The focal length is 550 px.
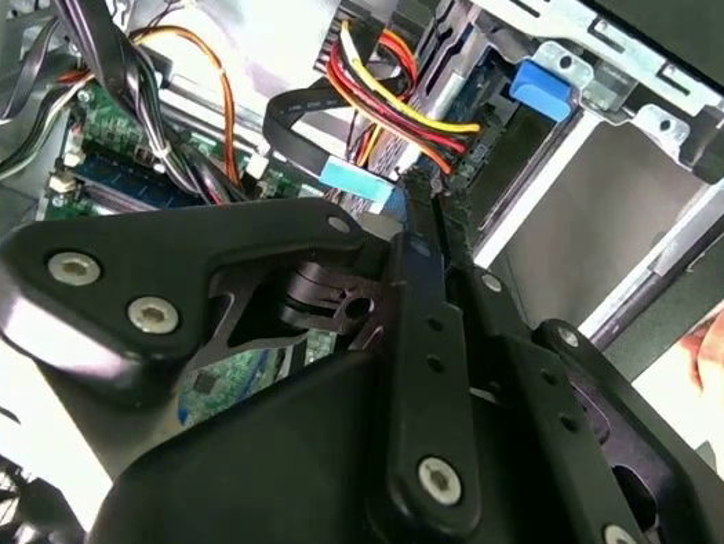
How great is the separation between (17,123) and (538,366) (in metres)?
0.332

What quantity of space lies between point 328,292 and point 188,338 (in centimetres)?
4.5

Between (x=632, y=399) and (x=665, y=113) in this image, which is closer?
(x=632, y=399)

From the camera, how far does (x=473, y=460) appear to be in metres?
0.069

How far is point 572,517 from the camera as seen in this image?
0.066 meters

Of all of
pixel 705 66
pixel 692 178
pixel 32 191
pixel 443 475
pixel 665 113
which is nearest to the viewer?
pixel 443 475

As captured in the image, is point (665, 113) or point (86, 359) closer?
point (86, 359)

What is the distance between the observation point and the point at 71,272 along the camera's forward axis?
0.236ft

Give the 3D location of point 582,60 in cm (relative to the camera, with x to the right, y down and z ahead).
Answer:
(5.9, -5.6, 14.0)

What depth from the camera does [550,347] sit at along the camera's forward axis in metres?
0.113

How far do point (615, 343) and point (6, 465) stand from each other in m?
0.372

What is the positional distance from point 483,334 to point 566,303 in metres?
0.143

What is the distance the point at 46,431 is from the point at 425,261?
71 mm

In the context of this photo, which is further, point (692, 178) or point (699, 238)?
point (692, 178)

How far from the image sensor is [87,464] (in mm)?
66

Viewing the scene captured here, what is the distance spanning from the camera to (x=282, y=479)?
0.213 feet

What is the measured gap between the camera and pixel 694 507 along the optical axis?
0.084 metres

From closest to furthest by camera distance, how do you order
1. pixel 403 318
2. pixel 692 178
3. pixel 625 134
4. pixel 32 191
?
pixel 403 318 < pixel 692 178 < pixel 625 134 < pixel 32 191

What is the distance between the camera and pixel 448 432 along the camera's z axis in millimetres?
72

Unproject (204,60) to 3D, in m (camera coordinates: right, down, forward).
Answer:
(-0.085, -0.115, 0.295)

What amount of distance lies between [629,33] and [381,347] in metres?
0.100

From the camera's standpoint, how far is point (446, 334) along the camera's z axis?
0.300ft

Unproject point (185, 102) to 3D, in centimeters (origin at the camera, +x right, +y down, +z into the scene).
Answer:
(-9.9, -9.5, 30.8)
